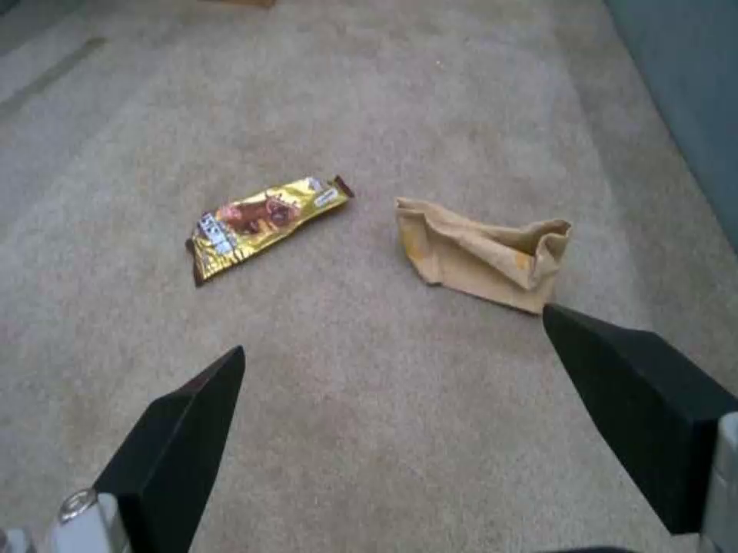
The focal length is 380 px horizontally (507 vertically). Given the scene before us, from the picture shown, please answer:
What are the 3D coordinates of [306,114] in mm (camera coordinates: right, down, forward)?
(-103, -194, 615)

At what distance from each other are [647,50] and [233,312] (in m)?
0.78

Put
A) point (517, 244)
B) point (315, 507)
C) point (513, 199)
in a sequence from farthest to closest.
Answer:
point (513, 199)
point (517, 244)
point (315, 507)

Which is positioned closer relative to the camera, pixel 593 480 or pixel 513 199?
pixel 593 480

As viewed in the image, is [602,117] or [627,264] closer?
[627,264]

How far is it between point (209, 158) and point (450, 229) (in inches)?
14.14

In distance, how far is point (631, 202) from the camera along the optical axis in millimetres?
507

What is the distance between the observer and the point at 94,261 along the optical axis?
430 mm

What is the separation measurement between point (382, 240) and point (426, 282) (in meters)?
0.07

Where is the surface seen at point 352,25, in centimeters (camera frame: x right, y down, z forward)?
(-3.7, -40.5, 82.4)

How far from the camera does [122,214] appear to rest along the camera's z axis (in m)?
0.47

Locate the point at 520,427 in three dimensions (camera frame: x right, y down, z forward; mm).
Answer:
(134, 103, 332)

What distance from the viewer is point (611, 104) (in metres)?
0.66

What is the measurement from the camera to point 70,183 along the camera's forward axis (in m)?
0.51

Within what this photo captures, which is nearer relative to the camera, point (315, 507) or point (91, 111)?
point (315, 507)

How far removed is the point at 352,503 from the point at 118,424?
21.1cm

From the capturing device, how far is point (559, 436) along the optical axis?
0.33 m

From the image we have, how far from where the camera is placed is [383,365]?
1.192 ft

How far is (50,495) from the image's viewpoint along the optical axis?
11.58 inches

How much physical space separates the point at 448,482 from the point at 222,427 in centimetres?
24.4

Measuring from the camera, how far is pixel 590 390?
0.347 ft

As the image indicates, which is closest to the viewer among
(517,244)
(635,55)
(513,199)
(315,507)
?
(315,507)

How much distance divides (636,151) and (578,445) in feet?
1.39
